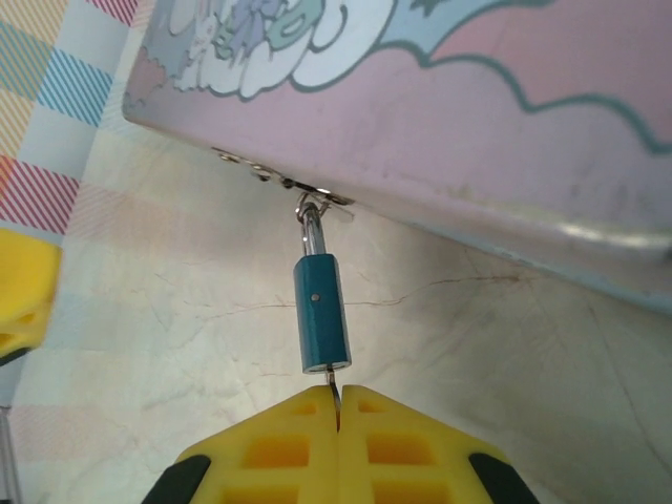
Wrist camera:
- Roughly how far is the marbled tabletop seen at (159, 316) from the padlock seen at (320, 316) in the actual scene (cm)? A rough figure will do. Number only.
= 21
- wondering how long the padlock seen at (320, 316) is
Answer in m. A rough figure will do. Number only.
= 0.04
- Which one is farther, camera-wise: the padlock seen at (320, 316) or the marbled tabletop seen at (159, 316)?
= marbled tabletop
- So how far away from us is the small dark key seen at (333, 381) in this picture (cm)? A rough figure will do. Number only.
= 9
